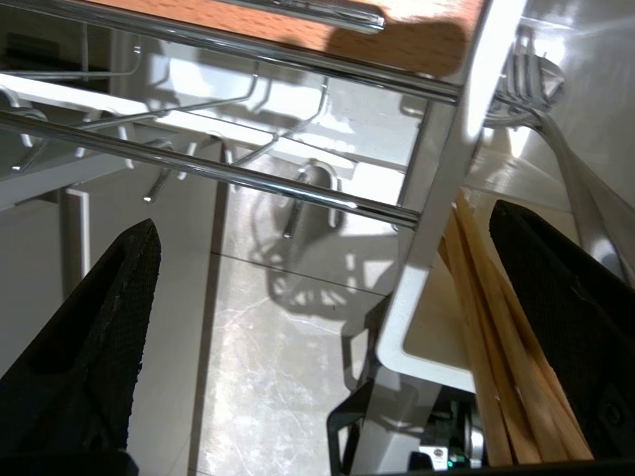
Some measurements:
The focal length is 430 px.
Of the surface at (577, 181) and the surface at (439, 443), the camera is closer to the surface at (577, 181).
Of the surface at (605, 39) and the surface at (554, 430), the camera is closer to the surface at (554, 430).
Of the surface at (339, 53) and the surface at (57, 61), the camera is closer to the surface at (339, 53).
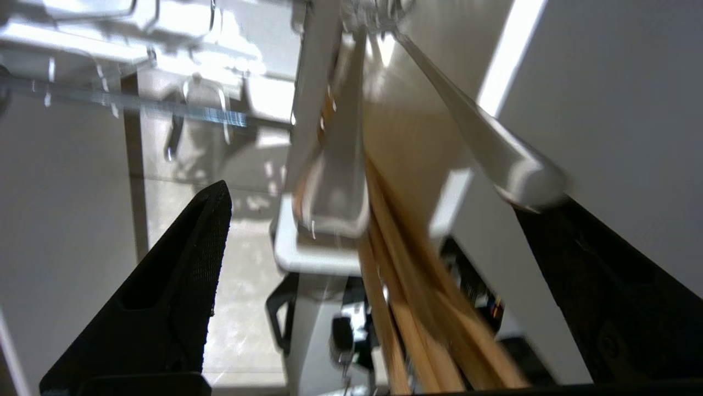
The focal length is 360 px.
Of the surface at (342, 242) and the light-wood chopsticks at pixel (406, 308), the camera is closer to the light-wood chopsticks at pixel (406, 308).
